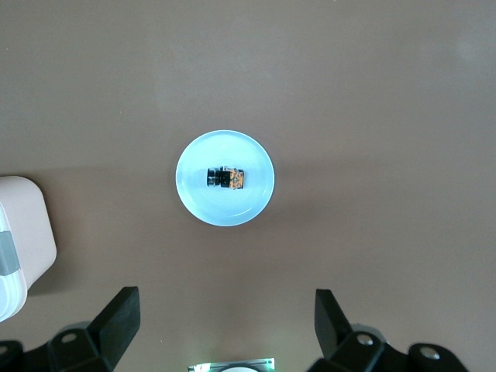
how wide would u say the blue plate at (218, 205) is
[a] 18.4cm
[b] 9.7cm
[a] 18.4cm
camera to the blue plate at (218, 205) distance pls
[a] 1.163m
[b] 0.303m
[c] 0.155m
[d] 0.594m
[d] 0.594m
